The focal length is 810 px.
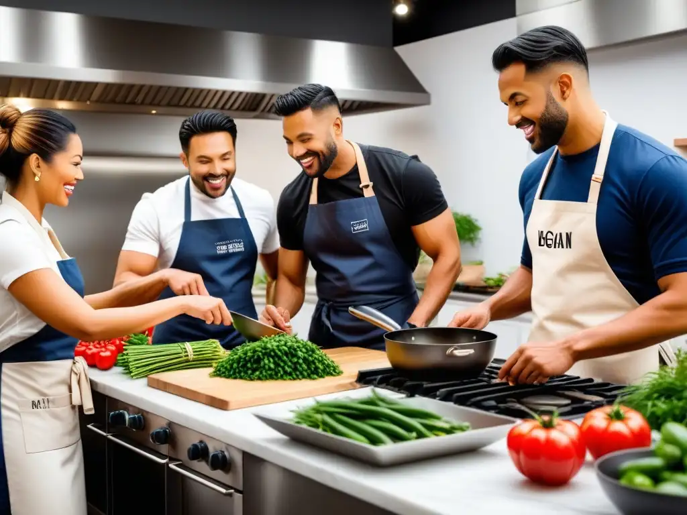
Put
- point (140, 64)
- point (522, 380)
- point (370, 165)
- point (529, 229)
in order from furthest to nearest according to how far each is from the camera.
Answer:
point (140, 64), point (370, 165), point (529, 229), point (522, 380)

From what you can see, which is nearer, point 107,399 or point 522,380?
point 522,380

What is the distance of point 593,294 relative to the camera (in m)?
2.14

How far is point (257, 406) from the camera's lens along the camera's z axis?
79.5 inches

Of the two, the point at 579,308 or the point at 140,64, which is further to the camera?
the point at 140,64

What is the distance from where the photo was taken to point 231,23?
503cm

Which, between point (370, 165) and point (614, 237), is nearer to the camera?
point (614, 237)

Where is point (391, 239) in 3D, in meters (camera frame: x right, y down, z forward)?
(0.18, -0.07, 2.98)

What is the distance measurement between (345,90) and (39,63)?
1.69m

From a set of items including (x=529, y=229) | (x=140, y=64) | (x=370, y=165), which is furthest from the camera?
(x=140, y=64)

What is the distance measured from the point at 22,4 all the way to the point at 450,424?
3.80 meters

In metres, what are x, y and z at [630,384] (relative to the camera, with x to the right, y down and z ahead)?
(0.76, 0.34, 2.13)

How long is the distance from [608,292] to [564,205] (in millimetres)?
266

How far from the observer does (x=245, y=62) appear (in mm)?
4453

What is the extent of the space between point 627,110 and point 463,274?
1334mm

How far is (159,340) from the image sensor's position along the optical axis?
306cm

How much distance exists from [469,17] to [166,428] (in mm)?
4372

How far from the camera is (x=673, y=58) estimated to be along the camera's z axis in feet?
13.2

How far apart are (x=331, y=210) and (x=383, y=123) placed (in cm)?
313

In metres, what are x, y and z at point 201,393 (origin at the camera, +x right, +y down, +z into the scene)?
(-0.36, 0.35, 2.07)

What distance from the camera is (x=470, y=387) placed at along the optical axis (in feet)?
6.45

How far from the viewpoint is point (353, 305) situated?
2949 millimetres

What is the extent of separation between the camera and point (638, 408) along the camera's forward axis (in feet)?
5.32
